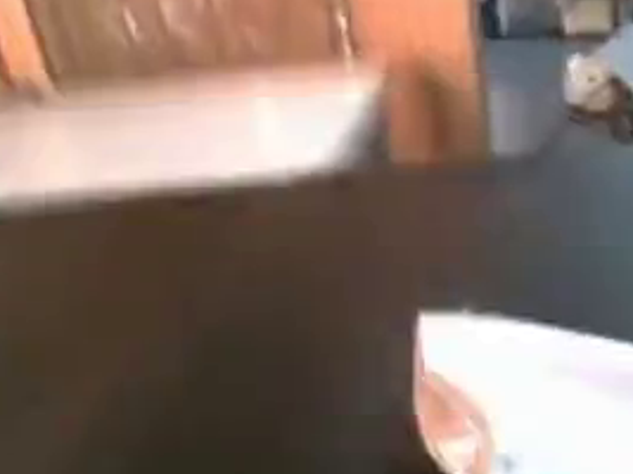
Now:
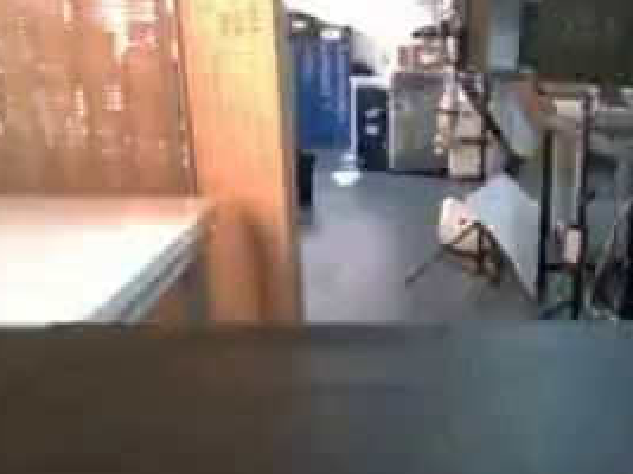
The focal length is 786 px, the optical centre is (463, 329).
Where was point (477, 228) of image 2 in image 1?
[611, 84]
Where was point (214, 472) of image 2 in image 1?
[548, 286]
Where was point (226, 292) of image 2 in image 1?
[407, 152]
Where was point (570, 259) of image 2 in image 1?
out of view
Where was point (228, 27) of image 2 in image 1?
out of view
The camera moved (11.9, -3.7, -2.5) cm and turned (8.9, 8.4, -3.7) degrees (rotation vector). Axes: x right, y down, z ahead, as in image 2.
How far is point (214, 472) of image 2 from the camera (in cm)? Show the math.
Same point in image 1: (548, 286)
Lens distortion: small
Without the rotation = (548, 286) rotated by (-8.9, -8.4, 3.7) degrees = (431, 410)
Disparity in x = 431 - 214 = 217 px
Pixels from centre = 431 - 463 = -32 px
Depth = (focal length × move right - pixels from centre × move ahead) / disparity = (786 × 11.9 - (-32) × (-2.5)) / 217 = (9353.4 - 80) / 217 = 9273.4 / 217 = 42.7 cm
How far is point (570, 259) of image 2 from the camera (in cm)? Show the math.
Same point in image 1: out of view, so can't triangulate
Depth by eye ≈ 251.9 cm
